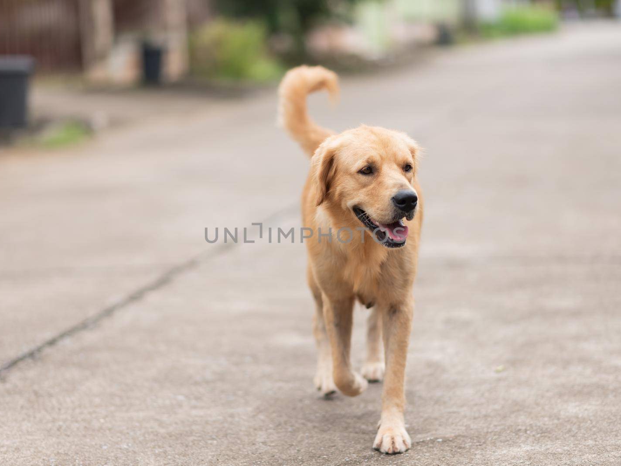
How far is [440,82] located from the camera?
23.1 metres

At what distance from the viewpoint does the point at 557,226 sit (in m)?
7.63

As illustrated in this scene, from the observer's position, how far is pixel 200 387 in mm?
4374

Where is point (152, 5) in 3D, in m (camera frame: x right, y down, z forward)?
(-4.27, -6.16, 22.84)

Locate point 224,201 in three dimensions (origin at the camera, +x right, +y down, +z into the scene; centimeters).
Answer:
(-95, -35, 927)

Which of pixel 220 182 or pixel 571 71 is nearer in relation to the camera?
pixel 220 182

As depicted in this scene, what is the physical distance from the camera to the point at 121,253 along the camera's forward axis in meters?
7.20

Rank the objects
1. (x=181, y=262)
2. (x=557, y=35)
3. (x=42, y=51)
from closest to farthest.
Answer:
(x=181, y=262), (x=42, y=51), (x=557, y=35)

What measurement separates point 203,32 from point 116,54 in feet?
7.78

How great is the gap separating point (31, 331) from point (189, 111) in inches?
499

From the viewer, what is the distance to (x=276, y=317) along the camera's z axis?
5.51 metres

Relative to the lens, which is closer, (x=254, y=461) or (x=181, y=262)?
(x=254, y=461)

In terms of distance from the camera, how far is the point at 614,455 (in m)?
3.40

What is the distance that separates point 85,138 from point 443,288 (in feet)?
31.9

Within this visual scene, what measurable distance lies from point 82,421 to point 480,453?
1.84 metres

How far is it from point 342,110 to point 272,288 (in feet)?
35.9

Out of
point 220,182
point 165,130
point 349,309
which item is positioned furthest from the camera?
point 165,130

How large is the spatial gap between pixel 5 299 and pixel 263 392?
2.60 meters

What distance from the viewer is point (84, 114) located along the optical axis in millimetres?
15911

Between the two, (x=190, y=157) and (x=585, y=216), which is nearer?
(x=585, y=216)

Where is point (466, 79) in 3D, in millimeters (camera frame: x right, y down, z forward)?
(4371, -4298, 23662)

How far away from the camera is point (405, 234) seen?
3.66 metres

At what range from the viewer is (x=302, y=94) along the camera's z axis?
15.6 ft
